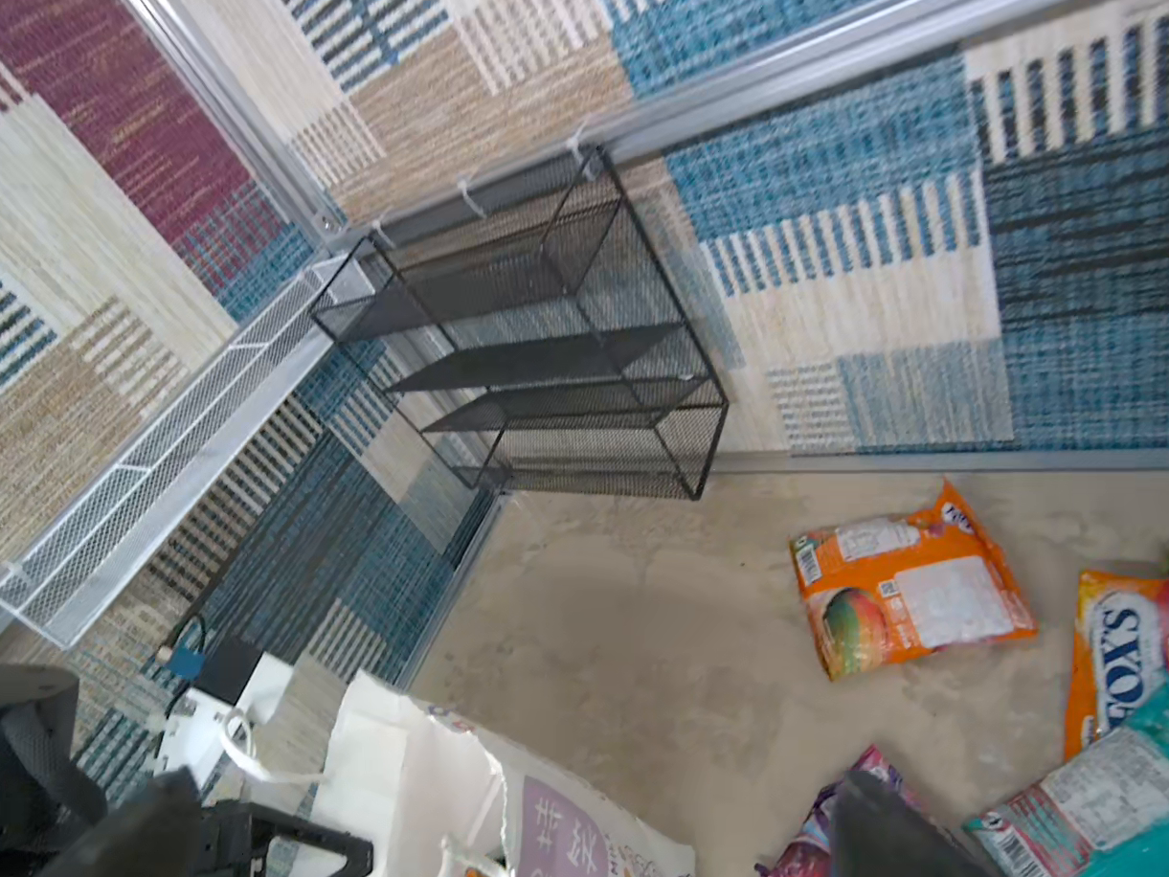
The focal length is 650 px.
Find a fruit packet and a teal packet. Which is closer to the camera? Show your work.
Fruit packet: at (909, 586), depth ≈ 51.0 cm
Teal packet: at (1164, 849), depth ≈ 33.9 cm
Compare the depths: 33.9 < 51.0
Closer: teal packet
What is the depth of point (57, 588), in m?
0.556
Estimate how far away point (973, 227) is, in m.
0.490
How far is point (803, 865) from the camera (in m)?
0.429
